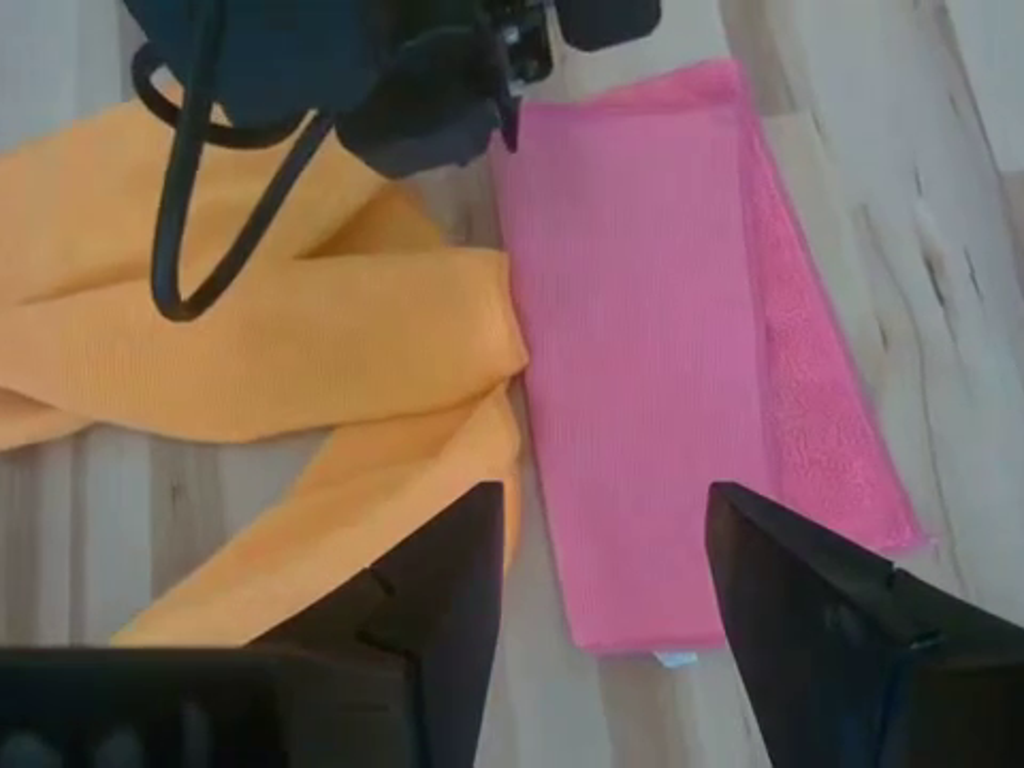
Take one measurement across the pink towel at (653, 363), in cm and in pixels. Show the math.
Physical span ≈ 16.8 cm
Edge pixels: (531, 412), (824, 296)
Span in the image = √((824 − 531)² + (412 − 296)²) = 315 px
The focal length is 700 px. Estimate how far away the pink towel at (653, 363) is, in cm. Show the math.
Depth = focal length × physical span / span in the image = 700 × 16.8 / 315 = 37.3 cm
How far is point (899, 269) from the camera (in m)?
0.374
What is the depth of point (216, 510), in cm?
36.3
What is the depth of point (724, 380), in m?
0.363
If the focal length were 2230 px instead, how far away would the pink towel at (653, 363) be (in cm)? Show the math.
Depth = focal length × physical span / span in the image = 2230 × 16.8 / 315 = 118.9 cm
